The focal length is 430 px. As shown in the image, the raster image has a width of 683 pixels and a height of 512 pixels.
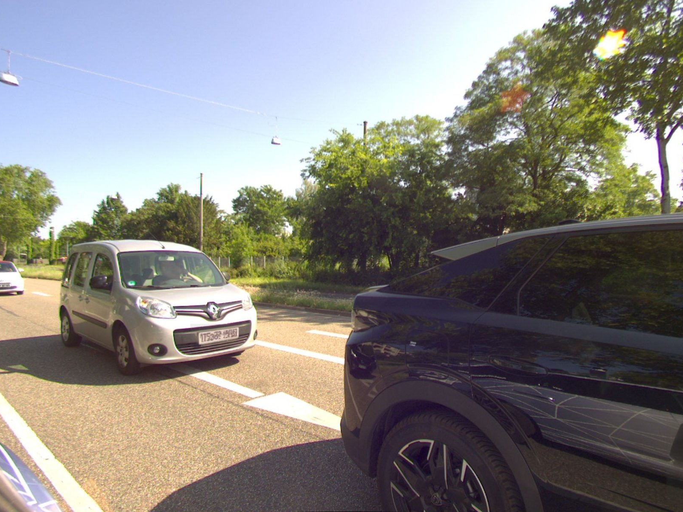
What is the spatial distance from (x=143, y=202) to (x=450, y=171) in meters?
49.9

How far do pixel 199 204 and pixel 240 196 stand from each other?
14.3m

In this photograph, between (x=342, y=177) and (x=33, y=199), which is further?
(x=33, y=199)

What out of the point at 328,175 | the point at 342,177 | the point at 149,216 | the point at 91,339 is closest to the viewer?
the point at 91,339

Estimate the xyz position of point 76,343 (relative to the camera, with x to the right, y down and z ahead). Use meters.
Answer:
(-4.52, 1.46, 7.38)

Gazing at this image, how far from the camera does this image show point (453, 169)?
2115 centimetres

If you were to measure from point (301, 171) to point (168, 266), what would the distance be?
19.9 m

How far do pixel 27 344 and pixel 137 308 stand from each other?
3973 millimetres

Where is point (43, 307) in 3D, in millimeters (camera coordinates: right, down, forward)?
(-9650, 1621, 14028)

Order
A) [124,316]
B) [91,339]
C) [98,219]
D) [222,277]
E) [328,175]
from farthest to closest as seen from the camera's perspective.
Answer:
1. [98,219]
2. [328,175]
3. [91,339]
4. [222,277]
5. [124,316]

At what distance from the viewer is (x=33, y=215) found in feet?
257

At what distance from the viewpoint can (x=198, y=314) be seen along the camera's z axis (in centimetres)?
537

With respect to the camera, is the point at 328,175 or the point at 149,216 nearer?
the point at 328,175

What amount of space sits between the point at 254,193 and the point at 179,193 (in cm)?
1001

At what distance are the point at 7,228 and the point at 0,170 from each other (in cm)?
1025

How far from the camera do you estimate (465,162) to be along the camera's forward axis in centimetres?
1823

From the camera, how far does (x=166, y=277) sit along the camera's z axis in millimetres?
7179

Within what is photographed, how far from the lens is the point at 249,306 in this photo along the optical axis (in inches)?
249

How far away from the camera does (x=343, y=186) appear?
21163mm

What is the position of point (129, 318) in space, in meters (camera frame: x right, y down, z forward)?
(-2.60, 0.75, 5.30)

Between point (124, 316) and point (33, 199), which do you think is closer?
point (124, 316)

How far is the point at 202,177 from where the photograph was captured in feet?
161

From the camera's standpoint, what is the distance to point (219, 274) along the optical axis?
22.7ft
